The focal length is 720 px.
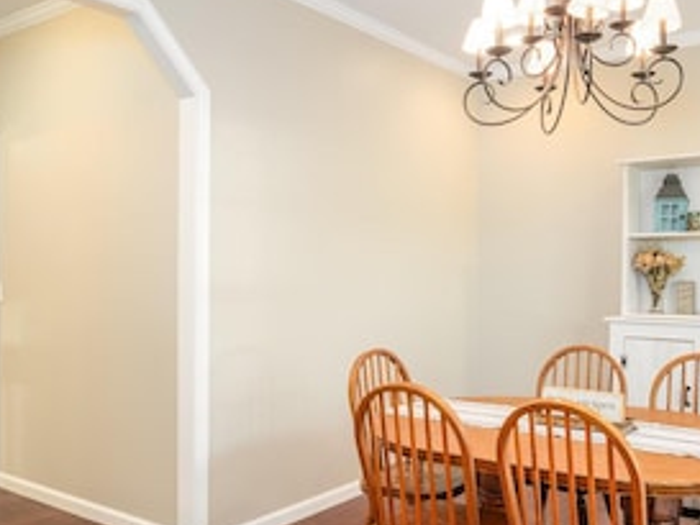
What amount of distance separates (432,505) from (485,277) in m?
3.20

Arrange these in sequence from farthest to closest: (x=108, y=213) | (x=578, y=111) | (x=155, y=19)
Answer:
(x=578, y=111) → (x=108, y=213) → (x=155, y=19)

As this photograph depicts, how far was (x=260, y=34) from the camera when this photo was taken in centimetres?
358

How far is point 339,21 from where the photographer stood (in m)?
4.05

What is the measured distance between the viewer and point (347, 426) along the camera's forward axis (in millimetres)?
4111

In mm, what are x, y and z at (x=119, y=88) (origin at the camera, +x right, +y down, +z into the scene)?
(-1136, -858, 3764)

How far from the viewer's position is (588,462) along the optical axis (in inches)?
65.6

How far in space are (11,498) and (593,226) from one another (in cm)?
385

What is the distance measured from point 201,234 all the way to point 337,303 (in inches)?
39.7

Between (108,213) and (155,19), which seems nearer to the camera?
(155,19)

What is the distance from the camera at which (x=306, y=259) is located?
382 cm

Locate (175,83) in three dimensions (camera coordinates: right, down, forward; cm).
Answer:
(-75, -77, 328)

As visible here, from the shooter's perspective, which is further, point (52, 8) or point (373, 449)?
point (52, 8)

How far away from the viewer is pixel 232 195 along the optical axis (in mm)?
3425

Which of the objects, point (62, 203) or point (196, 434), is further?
point (62, 203)

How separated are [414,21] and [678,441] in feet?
9.28

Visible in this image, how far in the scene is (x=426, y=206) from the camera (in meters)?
4.71

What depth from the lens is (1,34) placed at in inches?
172

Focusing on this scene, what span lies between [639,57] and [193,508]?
2575 mm

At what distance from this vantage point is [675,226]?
4.19m

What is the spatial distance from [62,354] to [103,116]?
4.23 ft

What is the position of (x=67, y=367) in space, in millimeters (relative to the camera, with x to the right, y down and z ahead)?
(-1500, 575, 3970)

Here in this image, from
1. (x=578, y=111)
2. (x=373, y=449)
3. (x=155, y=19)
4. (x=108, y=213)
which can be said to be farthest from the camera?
(x=578, y=111)
